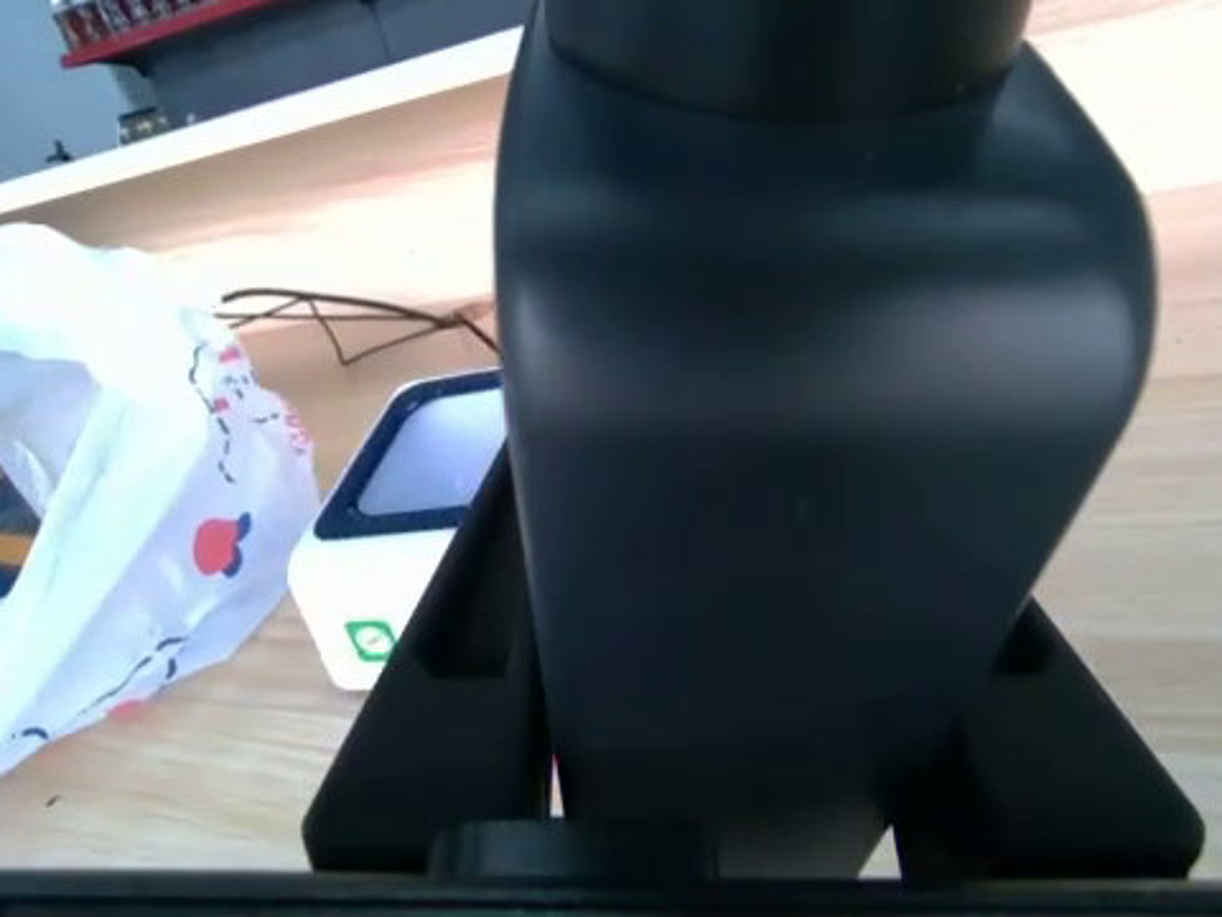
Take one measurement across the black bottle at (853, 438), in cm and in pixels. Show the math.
Real span ≈ 3.6 cm
Endpoints: (510, 438), (1116, 438)
Span in pixels = 1116 − 510 = 606 px
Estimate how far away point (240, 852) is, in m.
0.244
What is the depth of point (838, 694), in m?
0.068
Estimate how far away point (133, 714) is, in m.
0.307
